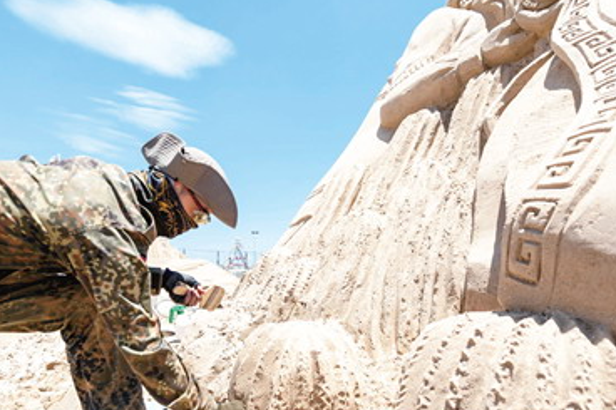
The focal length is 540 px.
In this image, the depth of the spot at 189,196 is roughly 1.4 m.
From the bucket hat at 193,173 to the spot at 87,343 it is 0.6 m.
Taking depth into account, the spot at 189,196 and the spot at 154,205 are 0.1 m apart.
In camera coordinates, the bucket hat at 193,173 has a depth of 1.4 m.
